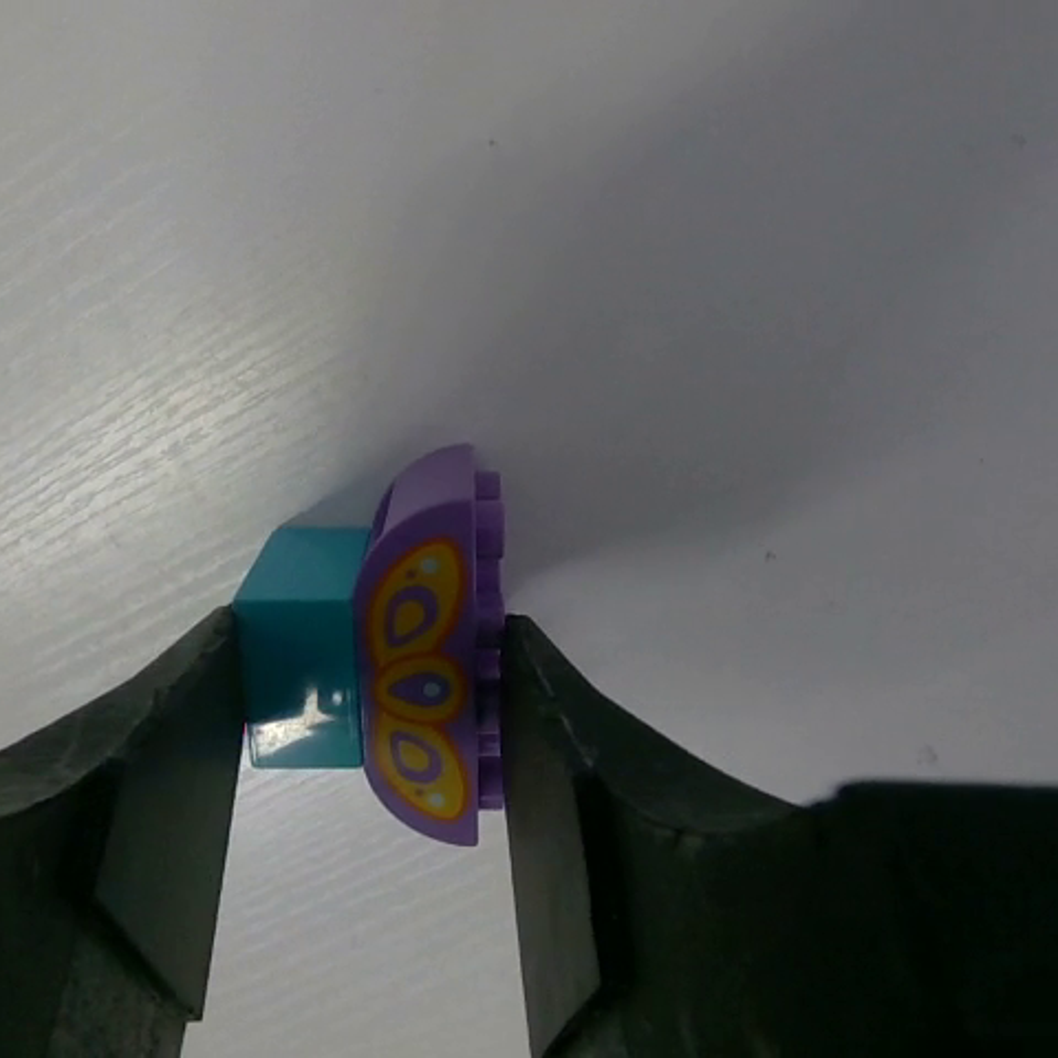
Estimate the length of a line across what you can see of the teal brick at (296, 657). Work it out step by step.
Real size ≈ 4.2 cm
Edges: (293, 769), (301, 526)
Apparent size = sqrt((301 - 293)^2 + (769 - 526)^2) = 243 px
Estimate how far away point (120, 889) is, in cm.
8.1
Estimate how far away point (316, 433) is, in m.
0.148
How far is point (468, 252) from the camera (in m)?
0.136
